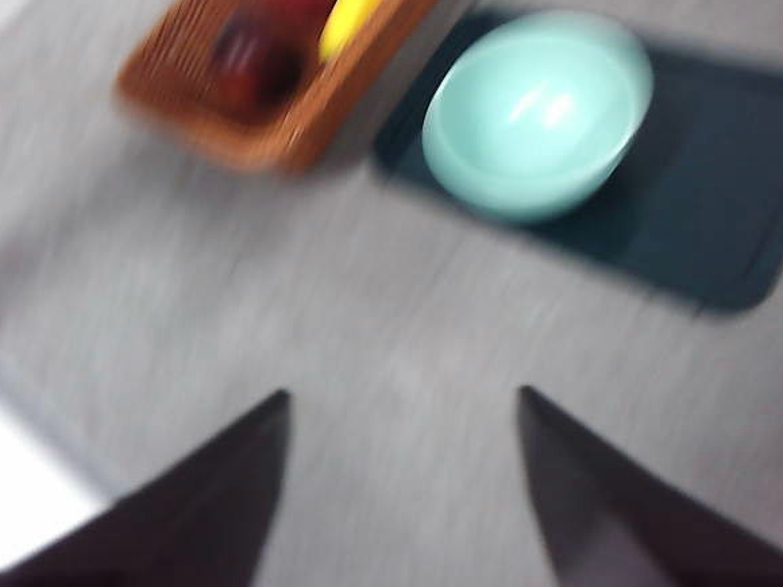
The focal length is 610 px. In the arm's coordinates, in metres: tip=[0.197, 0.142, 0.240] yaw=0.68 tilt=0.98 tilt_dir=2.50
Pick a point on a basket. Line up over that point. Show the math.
Basket: pixel (297, 128)
Spot straight below the gripper: (553, 551)
Offset right in the picture ≈ -0.123 m
Offset up in the picture ≈ 0.245 m
Picture right, in the arm's axes = (cos(yaw), sin(yaw)) = (cos(0.68), sin(0.68)) = (0.778, 0.629)
Picture up, in the arm's axes = (-sin(yaw), cos(yaw)) = (-0.629, 0.778)
Move = offset right × picture right + offset up × picture up = -0.123 × (0.778, 0.629) + 0.245 × (-0.629, 0.778) = (-0.250, 0.113) m
Goal = tip + move = (0.197, 0.142) + (-0.250, 0.113) = (-0.053, 0.255) m
Length of the move = √((-0.250)² + 0.113²) = 0.274 m
Already lined up (within 0.02 m)? 0.274 ≥ 0.02, so no
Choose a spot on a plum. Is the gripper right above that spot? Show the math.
Plum: pixel (259, 57)
Spot straight below the gripper: (553, 551)
Offset right in the picture ≈ -0.160 m
Offset up in the picture ≈ 0.325 m
Picture right, in the arm's axes = (cos(yaw), sin(yaw)) = (cos(0.68), sin(0.68)) = (0.778, 0.629)
Picture up, in the arm's axes = (-sin(yaw), cos(yaw)) = (-0.629, 0.778)
Move = offset right × picture right + offset up × picture up = -0.160 × (0.778, 0.629) + 0.325 × (-0.629, 0.778) = (-0.329, 0.152) m
Goal = tip + move = (0.197, 0.142) + (-0.329, 0.152) = (-0.132, 0.294) m
Length of the move = √((-0.329)² + 0.152²) = 0.362 m
Lined up (within 0.02 m)? 0.362 ≥ 0.02, so no
